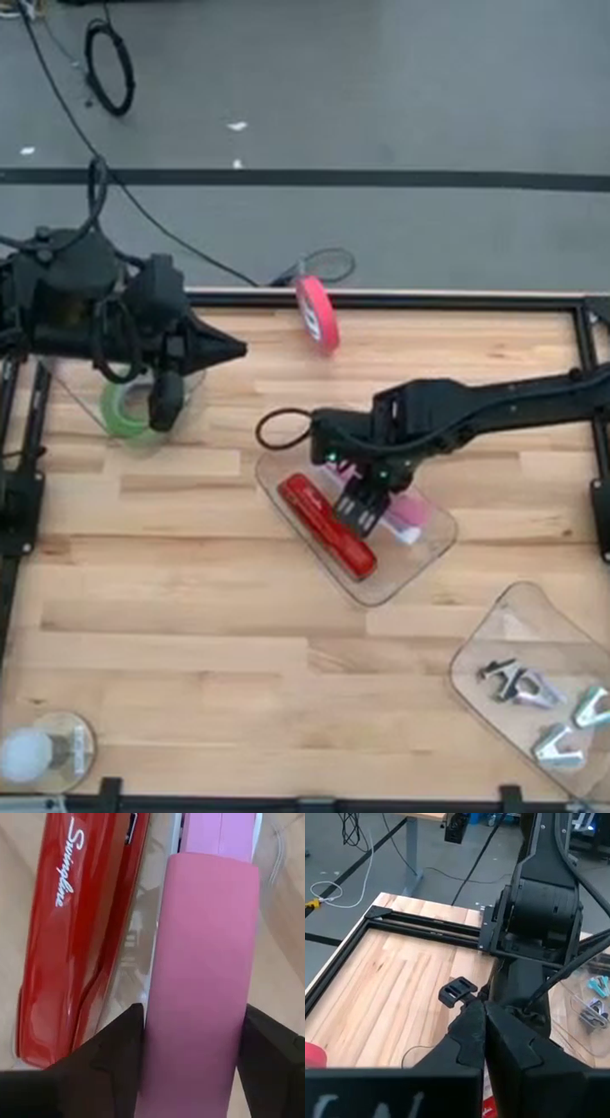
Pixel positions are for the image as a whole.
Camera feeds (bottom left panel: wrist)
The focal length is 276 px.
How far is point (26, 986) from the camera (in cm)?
14.1
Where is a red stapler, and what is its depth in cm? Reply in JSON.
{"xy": [83, 924], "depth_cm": 12.8}
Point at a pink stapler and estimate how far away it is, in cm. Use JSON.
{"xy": [205, 940], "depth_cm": 8.9}
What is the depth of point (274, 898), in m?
0.178
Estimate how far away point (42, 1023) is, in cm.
14.6
